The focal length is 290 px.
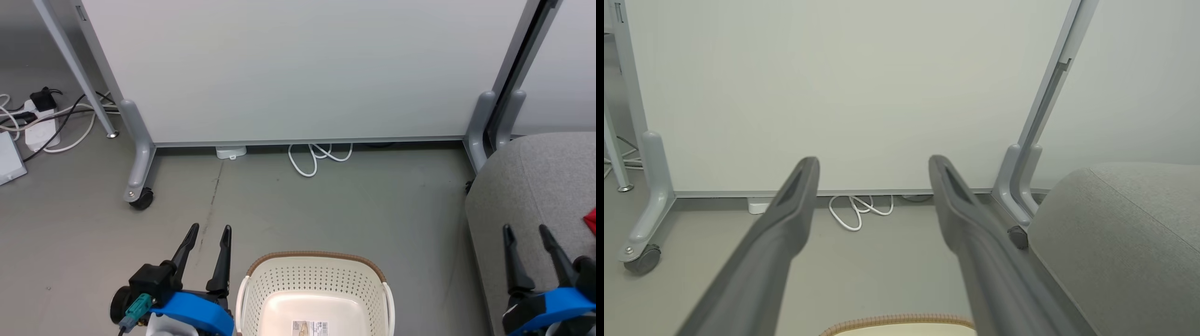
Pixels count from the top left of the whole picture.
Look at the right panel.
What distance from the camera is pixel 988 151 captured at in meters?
0.886

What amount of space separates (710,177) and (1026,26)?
0.872 m

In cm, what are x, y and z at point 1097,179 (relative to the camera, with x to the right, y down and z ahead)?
(38.5, 2.1, 59.4)

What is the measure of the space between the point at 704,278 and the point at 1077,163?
1109 mm

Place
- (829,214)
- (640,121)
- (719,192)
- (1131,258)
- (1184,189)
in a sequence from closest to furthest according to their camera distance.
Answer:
(1131,258) < (1184,189) < (640,121) < (719,192) < (829,214)

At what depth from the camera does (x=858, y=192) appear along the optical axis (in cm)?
84.6

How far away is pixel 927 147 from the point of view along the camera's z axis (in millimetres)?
822

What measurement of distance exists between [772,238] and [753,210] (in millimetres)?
818

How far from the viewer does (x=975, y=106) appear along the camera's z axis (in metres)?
0.790

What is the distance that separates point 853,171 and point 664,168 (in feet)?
1.521

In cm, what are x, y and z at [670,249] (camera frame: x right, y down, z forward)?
(-53.8, 19.1, 65.0)

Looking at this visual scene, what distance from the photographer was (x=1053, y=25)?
0.718 m

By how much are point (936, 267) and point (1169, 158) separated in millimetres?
980

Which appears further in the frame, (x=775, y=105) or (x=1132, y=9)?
(x=1132, y=9)

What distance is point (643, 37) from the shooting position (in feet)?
1.666

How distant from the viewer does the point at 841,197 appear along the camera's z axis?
36.33 inches

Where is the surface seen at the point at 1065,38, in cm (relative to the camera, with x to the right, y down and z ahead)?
(42.1, -33.5, 74.6)

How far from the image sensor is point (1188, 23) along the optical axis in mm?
785

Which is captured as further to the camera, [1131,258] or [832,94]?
[832,94]

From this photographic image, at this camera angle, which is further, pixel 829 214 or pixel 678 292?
pixel 829 214

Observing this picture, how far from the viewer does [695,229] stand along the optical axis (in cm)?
71.4

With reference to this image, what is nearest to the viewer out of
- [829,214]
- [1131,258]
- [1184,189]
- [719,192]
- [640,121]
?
[1131,258]

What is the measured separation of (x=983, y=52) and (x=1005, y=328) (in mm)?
748
